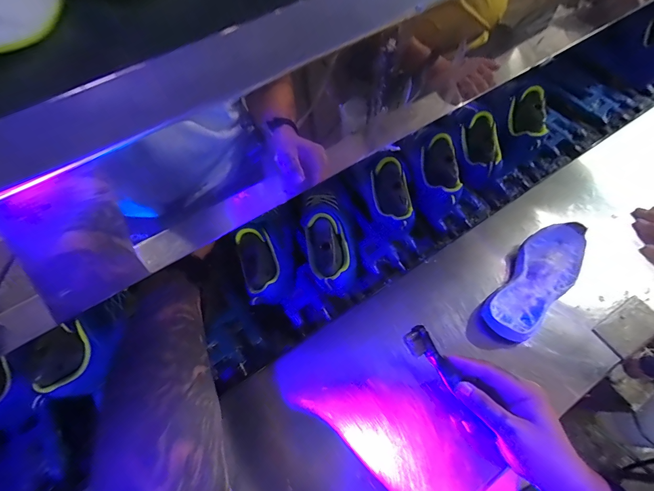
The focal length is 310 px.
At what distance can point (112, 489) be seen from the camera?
190 millimetres

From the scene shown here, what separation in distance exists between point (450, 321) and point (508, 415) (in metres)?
0.13

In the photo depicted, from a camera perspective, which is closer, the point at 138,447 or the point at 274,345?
the point at 138,447

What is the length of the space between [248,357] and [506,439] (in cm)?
31.9

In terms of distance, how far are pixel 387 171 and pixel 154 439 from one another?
0.40 m

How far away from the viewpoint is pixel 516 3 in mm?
745

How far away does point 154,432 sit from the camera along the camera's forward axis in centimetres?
20.9

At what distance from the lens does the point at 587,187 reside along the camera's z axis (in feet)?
2.45

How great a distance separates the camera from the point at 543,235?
44.5cm

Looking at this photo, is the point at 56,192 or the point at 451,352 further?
the point at 451,352

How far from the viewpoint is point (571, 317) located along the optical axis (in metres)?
0.41

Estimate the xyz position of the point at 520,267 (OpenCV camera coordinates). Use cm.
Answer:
(26.6, 3.0, 43.3)

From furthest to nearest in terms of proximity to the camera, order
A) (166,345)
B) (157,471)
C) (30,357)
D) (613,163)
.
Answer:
(613,163)
(30,357)
(166,345)
(157,471)

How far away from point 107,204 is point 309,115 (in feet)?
2.08

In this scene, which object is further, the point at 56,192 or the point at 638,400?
the point at 638,400

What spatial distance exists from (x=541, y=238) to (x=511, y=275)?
0.225ft

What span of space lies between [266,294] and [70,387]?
0.26 meters

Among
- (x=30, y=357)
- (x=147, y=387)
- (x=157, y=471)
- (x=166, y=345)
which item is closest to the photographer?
(x=157, y=471)

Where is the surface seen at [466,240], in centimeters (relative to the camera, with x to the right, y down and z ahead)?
(20.9, -0.7, 47.3)

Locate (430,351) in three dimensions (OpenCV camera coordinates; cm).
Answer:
(11.0, 11.3, 33.6)

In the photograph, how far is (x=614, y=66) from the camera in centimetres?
69.8

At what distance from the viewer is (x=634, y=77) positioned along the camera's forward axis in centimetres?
71.2

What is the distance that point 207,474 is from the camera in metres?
0.22
